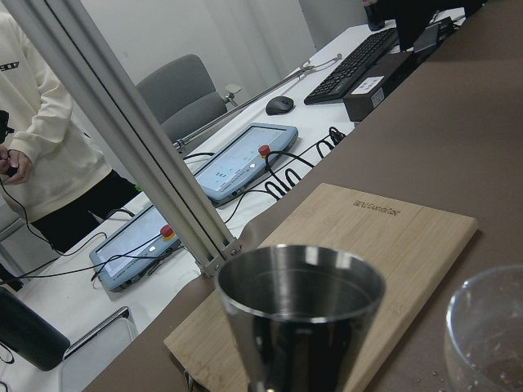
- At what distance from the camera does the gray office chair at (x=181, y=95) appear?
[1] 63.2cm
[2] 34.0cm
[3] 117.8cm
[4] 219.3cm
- 4
